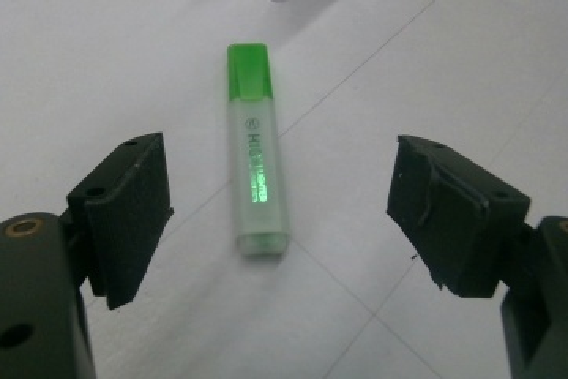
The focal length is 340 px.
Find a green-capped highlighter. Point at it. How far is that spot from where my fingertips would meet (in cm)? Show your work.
Where the fingertips would meet: at (272, 174), depth ≈ 10.8 cm
Green-capped highlighter: at (261, 210), depth ≈ 15.8 cm
Ahead = object depth − fingertip depth = 15.8 − 10.8 = 5.0 cm
Right of the fingertips ≈ -0.3 cm
Down from the fingertips ≈ 1.4 cm
Distance = √(ahead² + right² + down²) = √(5.0² + (-0.3)² + 1.4²) = 5.2 cm
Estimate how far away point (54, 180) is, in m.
0.173
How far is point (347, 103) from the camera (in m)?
0.199
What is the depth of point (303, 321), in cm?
15.2
